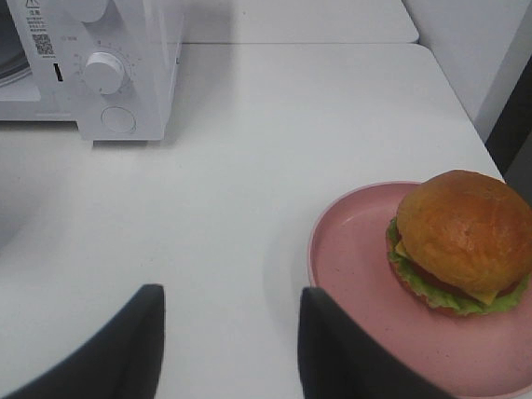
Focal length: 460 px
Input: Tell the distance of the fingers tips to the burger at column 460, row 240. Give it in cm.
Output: 27.0 cm
